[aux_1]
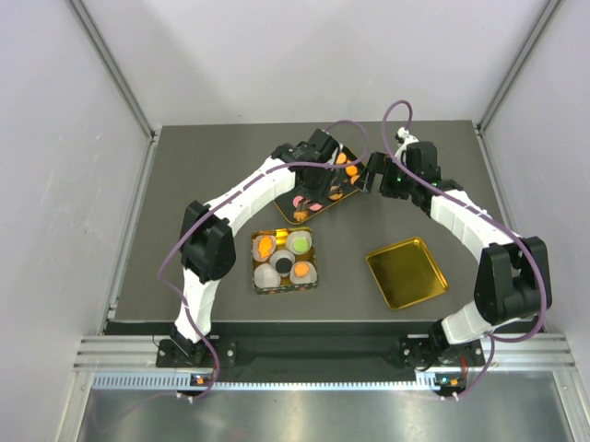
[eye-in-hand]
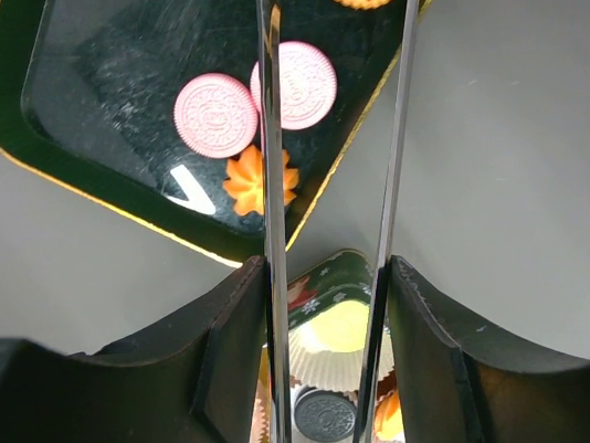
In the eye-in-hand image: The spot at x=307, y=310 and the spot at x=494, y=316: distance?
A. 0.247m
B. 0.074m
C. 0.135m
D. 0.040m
C. 0.135m

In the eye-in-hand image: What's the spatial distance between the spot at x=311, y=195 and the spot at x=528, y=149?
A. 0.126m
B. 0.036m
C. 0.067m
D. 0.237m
A. 0.126m

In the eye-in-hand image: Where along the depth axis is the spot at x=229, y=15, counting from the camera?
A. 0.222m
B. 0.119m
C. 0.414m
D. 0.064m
A. 0.222m

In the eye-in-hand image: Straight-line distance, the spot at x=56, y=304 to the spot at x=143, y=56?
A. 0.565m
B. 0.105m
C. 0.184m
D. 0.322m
C. 0.184m

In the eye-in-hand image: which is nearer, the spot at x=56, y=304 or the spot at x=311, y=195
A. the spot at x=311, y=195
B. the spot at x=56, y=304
A. the spot at x=311, y=195

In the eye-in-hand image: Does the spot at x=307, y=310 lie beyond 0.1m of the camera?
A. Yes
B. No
A. Yes

